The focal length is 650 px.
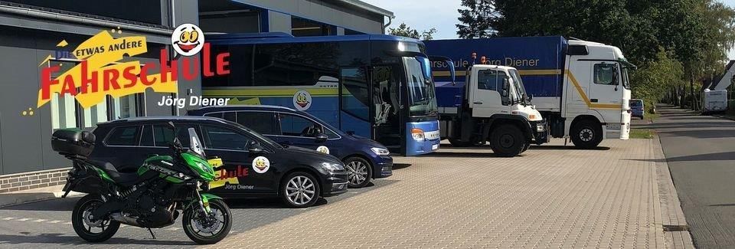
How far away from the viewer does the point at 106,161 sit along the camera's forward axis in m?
9.36

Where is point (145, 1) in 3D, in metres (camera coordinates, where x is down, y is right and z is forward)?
(-2.83, -5.08, 14.95)

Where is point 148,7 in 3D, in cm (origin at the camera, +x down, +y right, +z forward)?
(-268, -501, 1492)

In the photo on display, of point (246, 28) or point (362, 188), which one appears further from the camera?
point (246, 28)

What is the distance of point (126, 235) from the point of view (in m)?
7.81

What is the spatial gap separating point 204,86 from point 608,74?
12.4 metres

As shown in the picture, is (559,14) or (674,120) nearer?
(559,14)

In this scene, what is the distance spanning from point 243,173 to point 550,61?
13701 mm

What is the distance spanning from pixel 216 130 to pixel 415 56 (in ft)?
21.0

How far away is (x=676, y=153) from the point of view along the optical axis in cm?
2066

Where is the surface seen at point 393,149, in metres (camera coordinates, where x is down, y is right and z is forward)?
(0.56, 0.58, 14.41)

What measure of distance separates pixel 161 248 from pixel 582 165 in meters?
12.2

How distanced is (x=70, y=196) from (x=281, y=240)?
561cm

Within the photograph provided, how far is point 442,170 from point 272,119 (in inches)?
210

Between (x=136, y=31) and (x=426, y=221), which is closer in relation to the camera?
(x=426, y=221)

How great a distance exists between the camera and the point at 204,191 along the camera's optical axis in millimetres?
7219

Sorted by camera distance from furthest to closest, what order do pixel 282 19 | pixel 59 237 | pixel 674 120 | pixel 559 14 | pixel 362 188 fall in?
pixel 674 120 > pixel 559 14 > pixel 282 19 > pixel 362 188 > pixel 59 237

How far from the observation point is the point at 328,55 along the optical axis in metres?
14.8

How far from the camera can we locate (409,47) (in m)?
14.7

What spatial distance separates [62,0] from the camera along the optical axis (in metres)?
15.5

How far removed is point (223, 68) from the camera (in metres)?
15.6

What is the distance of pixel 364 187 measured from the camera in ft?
40.1

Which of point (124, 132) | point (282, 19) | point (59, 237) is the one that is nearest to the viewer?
point (59, 237)
